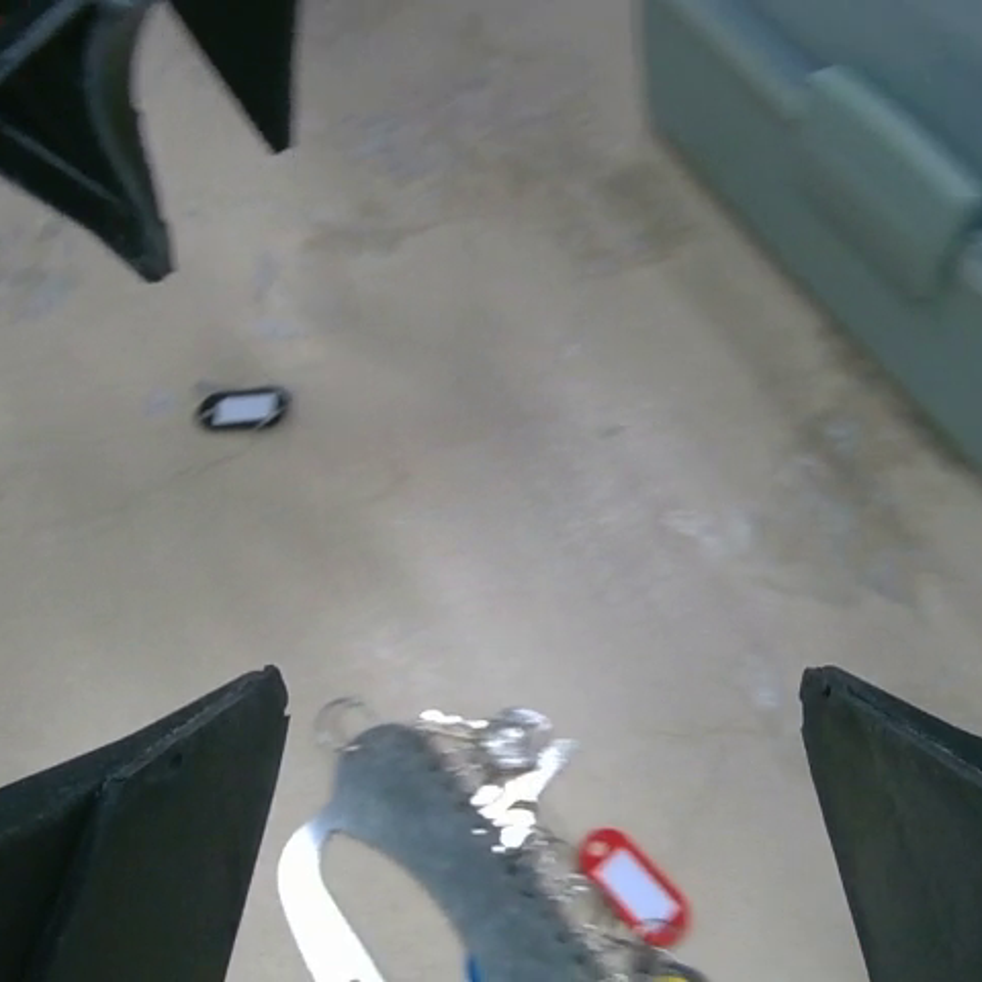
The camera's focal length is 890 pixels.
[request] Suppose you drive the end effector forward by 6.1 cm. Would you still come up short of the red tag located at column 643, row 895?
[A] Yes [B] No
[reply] [B] No
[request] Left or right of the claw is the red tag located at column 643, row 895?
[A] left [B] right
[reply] [B] right
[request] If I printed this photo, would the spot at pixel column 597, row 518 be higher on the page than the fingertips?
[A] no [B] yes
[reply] [B] yes
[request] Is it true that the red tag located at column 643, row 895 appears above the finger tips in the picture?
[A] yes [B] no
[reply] [B] no
